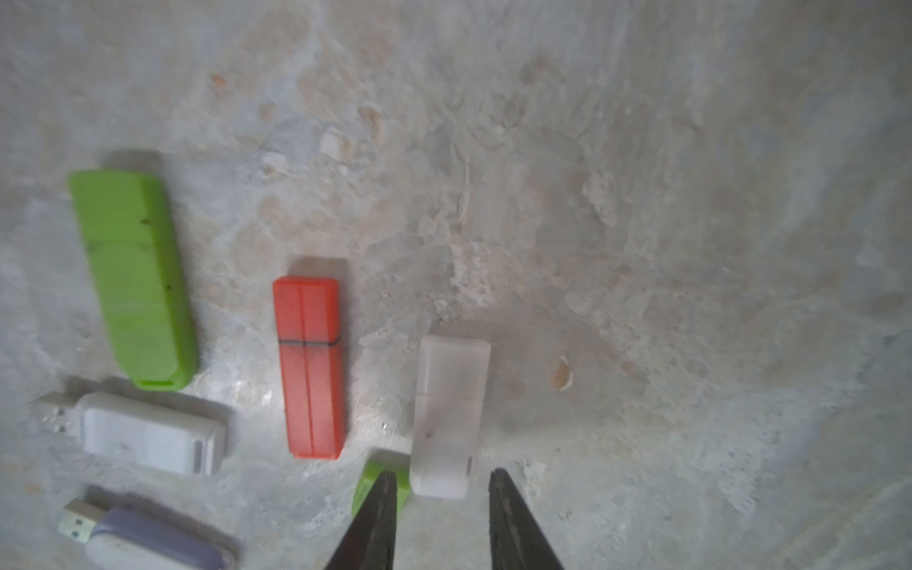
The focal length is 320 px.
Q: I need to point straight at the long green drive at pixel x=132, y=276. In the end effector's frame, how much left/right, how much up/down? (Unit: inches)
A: 3 left and 2 up
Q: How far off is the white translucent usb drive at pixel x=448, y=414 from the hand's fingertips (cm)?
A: 2
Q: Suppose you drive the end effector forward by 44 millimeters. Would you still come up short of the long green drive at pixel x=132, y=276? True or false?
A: False
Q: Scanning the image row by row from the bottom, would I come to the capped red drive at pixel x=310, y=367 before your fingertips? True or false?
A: False
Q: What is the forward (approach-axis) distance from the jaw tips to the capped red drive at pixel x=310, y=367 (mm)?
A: 15
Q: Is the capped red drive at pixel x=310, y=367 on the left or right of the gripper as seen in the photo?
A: left
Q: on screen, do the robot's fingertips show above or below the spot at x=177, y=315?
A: Below
